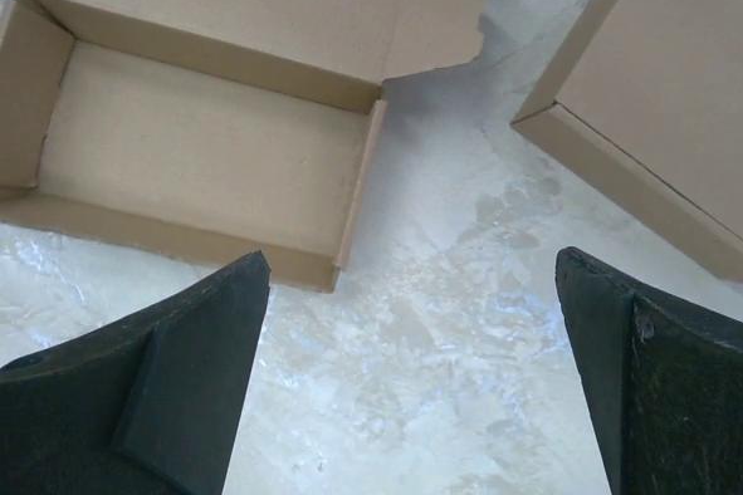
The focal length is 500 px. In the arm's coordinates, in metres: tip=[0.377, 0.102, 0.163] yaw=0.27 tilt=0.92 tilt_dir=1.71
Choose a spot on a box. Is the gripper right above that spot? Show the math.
Box: pixel (669, 98)
Going straight down, the gripper lands at: (369, 230)
Error right in the image ~ 0.156 m
Error up in the image ~ 0.072 m
Image right, in the arm's axes = (cos(yaw), sin(yaw)) = (cos(0.27), sin(0.27)) = (0.964, 0.267)
Image up, in the arm's axes = (-sin(yaw), cos(yaw)) = (-0.267, 0.964)
Move = error right * image right + error up * image up = 0.156 * (0.964, 0.267) + 0.072 * (-0.267, 0.964) = (0.131, 0.111) m
New position = tip + move = (0.377, 0.102) + (0.131, 0.111) = (0.508, 0.213) m
Distance to move = sqrt(0.131**2 + 0.111**2) = 0.172 m
Lined up (within 0.02 m)? 0.172 >= 0.02, so no
